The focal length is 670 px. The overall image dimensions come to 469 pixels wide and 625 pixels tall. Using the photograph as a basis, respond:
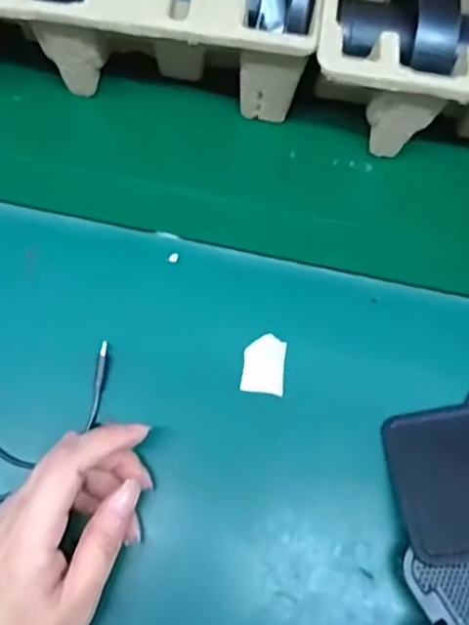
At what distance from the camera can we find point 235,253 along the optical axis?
0.428 m

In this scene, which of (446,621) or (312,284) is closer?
(446,621)

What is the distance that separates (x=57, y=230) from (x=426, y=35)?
0.262m

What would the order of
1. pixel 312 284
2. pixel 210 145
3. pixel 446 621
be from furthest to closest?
pixel 210 145
pixel 312 284
pixel 446 621

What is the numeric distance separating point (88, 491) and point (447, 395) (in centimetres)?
21.3

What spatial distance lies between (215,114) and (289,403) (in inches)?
8.57

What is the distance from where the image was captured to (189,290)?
1.411 feet

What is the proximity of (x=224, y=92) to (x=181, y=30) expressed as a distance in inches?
4.48

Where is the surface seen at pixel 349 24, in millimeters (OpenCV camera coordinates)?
(71, -177, 388)

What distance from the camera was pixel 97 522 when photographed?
1.139 ft

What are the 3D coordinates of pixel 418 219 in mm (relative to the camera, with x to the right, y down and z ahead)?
(133, -68, 477)

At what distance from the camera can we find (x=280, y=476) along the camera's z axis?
407 millimetres

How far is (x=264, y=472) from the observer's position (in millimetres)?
409

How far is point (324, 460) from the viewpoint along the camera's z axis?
1.336ft

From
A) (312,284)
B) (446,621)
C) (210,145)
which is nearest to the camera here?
(446,621)

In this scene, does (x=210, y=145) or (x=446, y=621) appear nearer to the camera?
(x=446, y=621)

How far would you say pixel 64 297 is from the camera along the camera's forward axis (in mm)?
442

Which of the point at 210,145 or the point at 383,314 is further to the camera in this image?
the point at 210,145

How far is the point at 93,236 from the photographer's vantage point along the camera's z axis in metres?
0.436

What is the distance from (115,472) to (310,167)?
0.795 feet

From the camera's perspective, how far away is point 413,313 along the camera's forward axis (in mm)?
431

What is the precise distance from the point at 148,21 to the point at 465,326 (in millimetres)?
270

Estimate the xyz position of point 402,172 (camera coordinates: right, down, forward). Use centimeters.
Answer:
(12.0, -10.1, 46.7)
